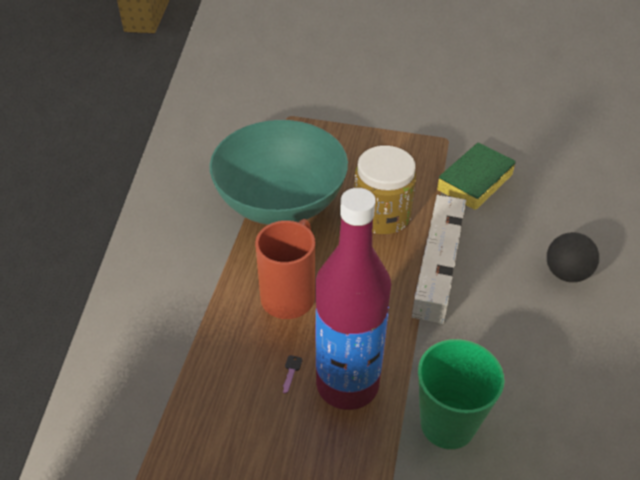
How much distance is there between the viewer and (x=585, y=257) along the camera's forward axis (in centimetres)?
92.8

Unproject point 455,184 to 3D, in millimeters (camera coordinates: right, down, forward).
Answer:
(198, -81, 1062)

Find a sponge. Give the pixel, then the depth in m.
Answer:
(476, 175), 1.076 m

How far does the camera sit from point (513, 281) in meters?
0.976

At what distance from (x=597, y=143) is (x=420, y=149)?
0.287 meters

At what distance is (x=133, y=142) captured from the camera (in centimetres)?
212.0

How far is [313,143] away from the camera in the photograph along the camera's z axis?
1094 millimetres

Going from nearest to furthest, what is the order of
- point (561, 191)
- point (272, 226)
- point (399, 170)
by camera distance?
point (272, 226), point (399, 170), point (561, 191)

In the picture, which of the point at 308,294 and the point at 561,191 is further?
the point at 561,191

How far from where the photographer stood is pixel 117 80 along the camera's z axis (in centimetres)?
233.0

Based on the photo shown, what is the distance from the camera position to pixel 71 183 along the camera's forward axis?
2000 mm

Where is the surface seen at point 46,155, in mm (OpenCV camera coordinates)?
(-781, -241, 2080)

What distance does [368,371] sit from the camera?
792 mm

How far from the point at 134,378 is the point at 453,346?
1.245 feet

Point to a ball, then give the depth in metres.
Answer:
(572, 257), 0.929 metres

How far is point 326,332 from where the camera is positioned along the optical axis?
74.9 cm

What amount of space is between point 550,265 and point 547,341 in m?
0.105

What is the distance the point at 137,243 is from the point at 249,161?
20.9 centimetres

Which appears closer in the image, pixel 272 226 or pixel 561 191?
pixel 272 226
